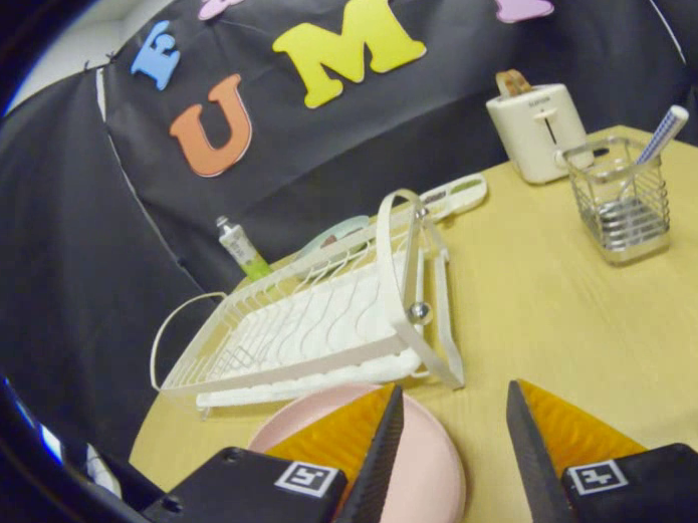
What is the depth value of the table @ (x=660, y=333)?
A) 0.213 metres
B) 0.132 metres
B
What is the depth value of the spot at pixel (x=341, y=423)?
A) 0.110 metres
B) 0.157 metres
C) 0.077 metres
A
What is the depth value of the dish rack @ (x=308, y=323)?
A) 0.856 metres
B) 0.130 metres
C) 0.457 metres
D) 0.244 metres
C
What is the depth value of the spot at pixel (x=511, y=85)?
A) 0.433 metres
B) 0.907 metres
A
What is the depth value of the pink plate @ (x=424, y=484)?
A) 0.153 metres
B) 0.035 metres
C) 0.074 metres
A
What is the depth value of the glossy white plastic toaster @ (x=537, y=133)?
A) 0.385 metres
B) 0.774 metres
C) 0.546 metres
A
